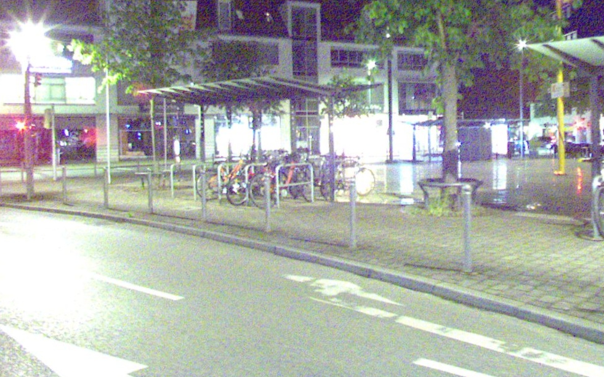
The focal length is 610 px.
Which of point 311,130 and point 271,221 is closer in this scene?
point 271,221

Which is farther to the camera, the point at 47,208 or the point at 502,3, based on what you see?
the point at 47,208

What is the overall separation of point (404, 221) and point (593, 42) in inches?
155

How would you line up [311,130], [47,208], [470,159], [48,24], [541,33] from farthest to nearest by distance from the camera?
1. [311,130]
2. [48,24]
3. [470,159]
4. [47,208]
5. [541,33]

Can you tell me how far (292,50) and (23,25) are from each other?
843 inches

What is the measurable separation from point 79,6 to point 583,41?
1824 inches

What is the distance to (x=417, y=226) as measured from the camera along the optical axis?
9439mm

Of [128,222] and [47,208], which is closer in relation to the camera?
[128,222]

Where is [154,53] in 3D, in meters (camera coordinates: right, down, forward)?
(-4.39, -3.93, 18.44)

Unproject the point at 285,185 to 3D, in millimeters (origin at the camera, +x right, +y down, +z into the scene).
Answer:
(-321, -76, 12760)

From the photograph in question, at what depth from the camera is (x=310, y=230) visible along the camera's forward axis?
947 centimetres

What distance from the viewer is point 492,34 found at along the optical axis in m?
10.5

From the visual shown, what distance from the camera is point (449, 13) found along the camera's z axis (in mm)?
10562

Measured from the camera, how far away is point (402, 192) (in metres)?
15.4

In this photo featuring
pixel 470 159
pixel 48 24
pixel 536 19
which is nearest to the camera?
pixel 536 19

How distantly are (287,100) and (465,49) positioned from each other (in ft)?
14.7

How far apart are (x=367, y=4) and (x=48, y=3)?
4627cm

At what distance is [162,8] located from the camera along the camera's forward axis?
61.7 feet

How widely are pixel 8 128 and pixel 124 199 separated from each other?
3281 cm

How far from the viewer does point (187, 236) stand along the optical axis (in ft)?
33.7

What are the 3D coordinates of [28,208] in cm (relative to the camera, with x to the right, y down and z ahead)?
(-671, 44, 1569)

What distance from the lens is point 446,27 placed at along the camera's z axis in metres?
10.7

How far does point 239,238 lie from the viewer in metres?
9.32
